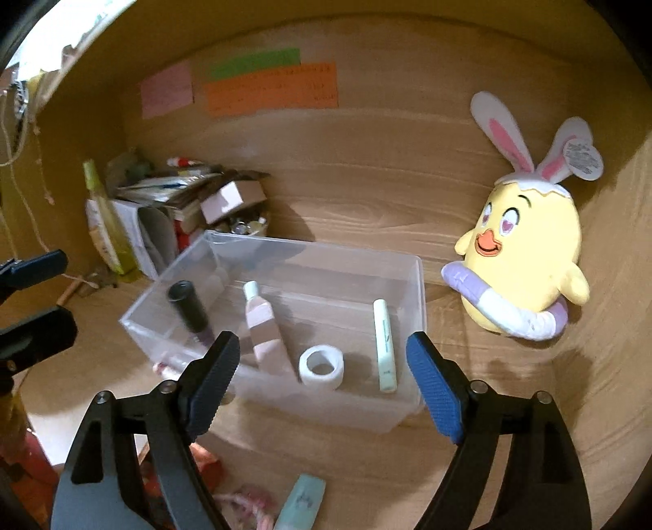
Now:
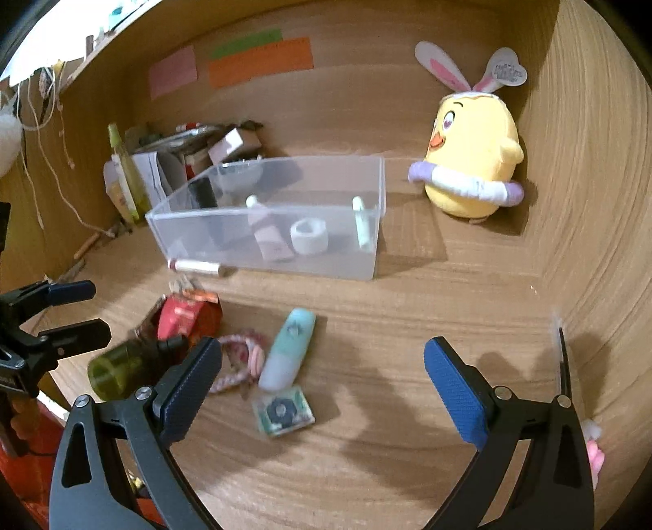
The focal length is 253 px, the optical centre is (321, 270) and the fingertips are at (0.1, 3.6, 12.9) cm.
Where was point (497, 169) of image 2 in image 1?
[553, 298]
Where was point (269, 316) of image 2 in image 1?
[274, 470]
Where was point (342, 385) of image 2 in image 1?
out of view
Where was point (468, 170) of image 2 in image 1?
[521, 297]
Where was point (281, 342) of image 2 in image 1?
[289, 513]
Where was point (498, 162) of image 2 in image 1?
[556, 291]
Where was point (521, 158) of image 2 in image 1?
[585, 301]
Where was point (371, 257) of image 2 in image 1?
[392, 409]
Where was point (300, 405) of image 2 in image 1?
out of view
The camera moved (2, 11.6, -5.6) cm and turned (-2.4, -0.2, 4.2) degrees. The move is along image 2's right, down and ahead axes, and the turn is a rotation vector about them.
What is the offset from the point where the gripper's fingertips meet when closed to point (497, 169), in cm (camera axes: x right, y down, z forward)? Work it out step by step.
In image 1: (553, 298)
Lens distortion: too large to triangulate
Estimated depth ≈ 21.7 cm
Right of the camera ≈ 19.8 cm
Down from the camera ≈ -11.4 cm
Offset = (right, down, depth) - fingertips = (19.8, -11.4, 21.7) - (0.1, 3.6, 12.9) = (19.7, -15.0, 8.8) cm
Between the fingers? no
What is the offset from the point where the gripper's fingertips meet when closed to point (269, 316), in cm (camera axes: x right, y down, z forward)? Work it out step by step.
In image 1: (274, 470)
Lens distortion: too large to triangulate
Estimated depth ≈ 21.4 cm
Right of the camera ≈ -4.6 cm
Down from the camera ≈ 4.0 cm
Offset = (right, down, depth) - fingertips = (-4.6, 4.0, 21.4) - (0.1, 3.6, 12.9) = (-4.7, 0.4, 8.5) cm
Between the fingers? no
